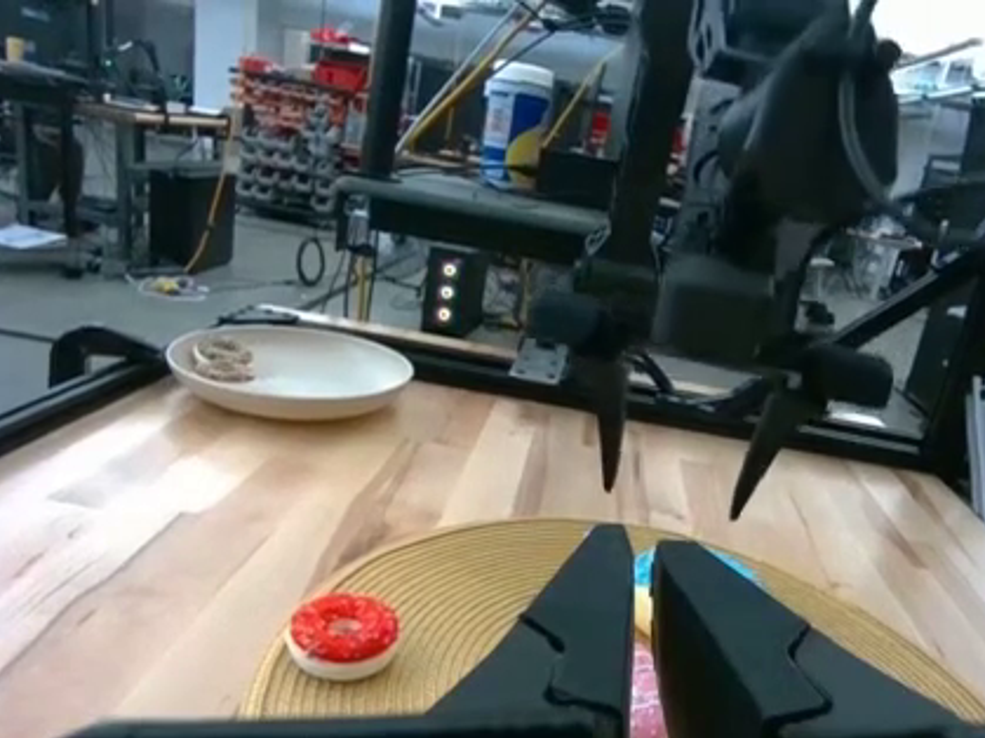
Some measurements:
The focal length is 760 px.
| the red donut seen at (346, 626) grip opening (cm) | 5 |
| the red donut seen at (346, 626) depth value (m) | 0.34 |
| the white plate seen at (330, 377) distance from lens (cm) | 68 |
